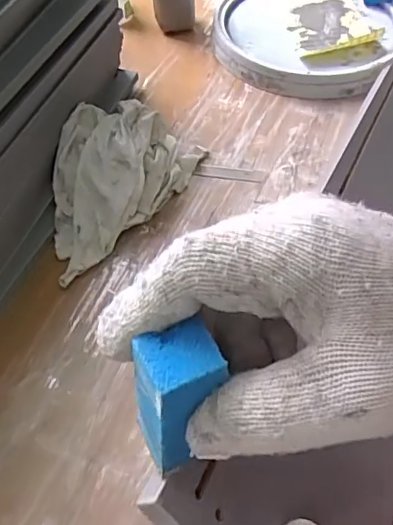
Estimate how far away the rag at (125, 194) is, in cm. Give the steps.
Edge pixels: (59, 283), (208, 153)
Real span ~ 21.6 cm
Span in the image = sqrt((208 - 59)**2 + (283 - 153)**2) = 198 px
Focal length ~ 530 px
Depth = focal length * real span / span in the image = 530 * 21.6 / 198 = 57.8 cm
